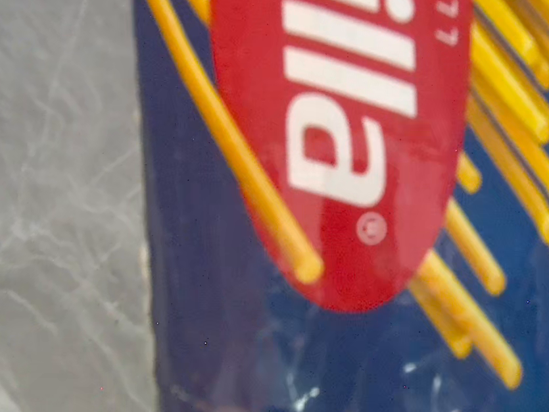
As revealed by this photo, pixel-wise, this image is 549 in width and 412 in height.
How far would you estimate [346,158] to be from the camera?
5.3 centimetres

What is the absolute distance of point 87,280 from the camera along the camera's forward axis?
0.354 feet

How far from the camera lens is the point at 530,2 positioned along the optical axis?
0.056 meters

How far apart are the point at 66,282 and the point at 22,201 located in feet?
0.062

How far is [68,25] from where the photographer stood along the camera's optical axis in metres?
0.109

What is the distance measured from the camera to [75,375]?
0.108 metres

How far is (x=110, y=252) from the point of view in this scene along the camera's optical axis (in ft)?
0.350

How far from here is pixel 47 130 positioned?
0.110 meters

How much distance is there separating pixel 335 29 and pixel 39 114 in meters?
0.080

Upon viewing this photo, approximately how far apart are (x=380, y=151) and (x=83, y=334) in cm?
8.4

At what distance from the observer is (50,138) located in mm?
110

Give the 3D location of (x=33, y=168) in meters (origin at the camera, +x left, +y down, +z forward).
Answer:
(0.050, -0.007, 0.111)

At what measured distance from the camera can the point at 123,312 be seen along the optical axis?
10.6cm

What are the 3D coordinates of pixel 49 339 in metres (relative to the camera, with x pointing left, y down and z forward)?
(0.048, 0.028, 0.110)

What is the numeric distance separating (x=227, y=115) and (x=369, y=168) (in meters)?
0.018

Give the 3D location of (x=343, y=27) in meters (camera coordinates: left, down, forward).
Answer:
(-0.009, -0.020, 0.055)
